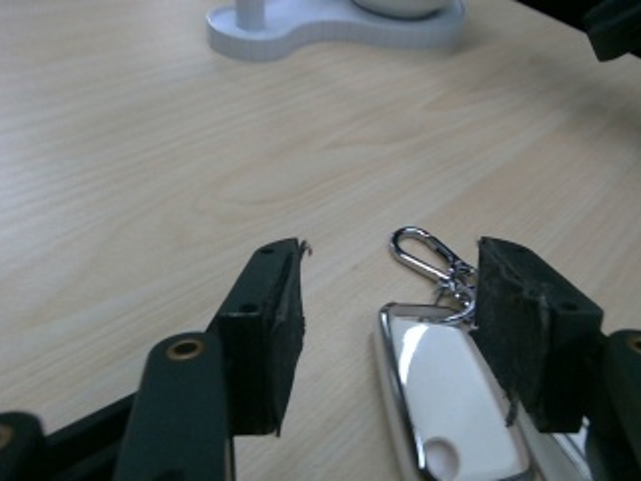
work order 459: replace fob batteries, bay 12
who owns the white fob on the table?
can't tell from the photo
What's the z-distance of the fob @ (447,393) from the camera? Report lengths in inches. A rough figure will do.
5 inches
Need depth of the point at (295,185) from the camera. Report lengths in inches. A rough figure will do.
9 inches
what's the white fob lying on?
a light wood-look surface
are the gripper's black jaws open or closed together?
they're open, with a gap between them.
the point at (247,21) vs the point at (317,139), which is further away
the point at (247,21)
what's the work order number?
the work order number is 459.
